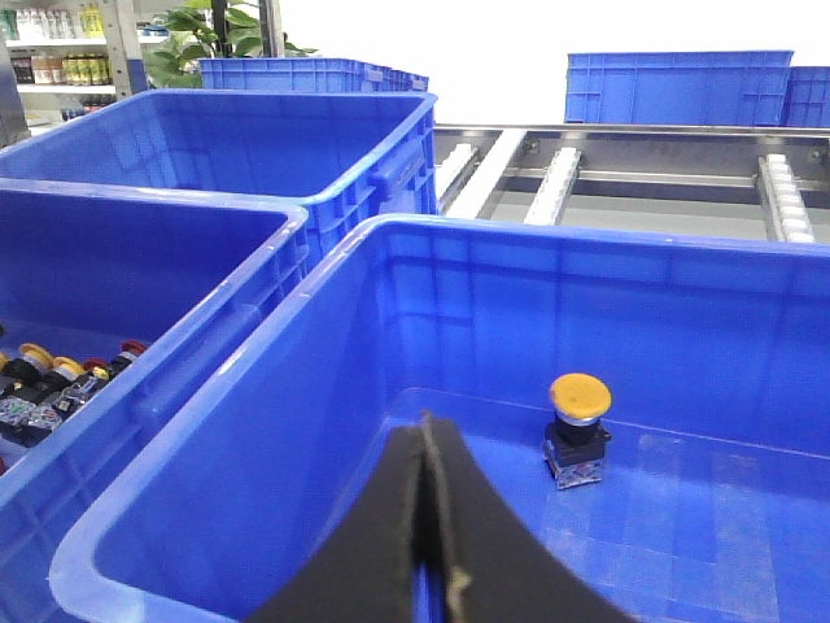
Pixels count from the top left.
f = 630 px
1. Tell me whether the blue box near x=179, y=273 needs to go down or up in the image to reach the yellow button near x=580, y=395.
down
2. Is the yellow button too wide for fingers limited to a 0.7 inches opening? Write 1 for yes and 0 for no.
1
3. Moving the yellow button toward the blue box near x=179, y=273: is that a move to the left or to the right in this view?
left
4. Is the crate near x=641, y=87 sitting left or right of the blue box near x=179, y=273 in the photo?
right
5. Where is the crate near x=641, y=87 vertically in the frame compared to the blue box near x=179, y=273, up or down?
up
